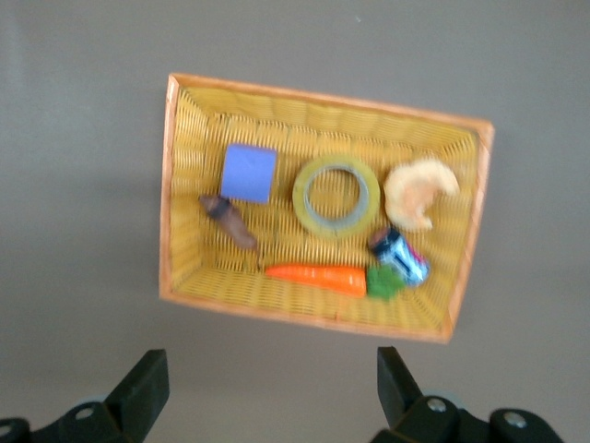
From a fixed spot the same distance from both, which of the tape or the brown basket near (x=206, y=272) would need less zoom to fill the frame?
The brown basket
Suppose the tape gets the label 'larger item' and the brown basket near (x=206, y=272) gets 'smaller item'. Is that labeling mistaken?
Yes
